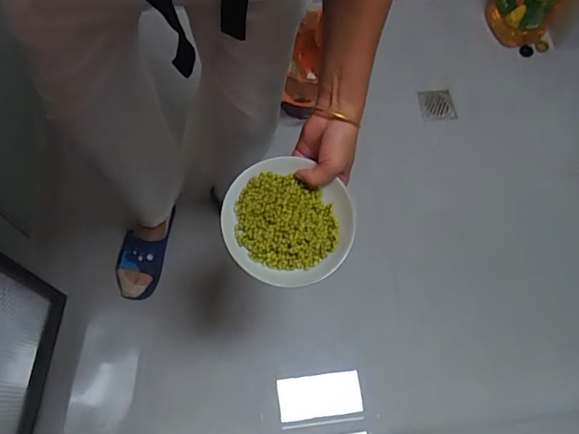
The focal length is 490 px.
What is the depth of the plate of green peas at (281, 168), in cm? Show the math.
Opposite edges: (220, 221), (356, 221)
Physical size: about 16.3 cm
Size in pixels = 356 - 220 = 136 px
Distance = focal length * physical size / size in pixels = 490 * 16.3 / 136 = 58.7 cm
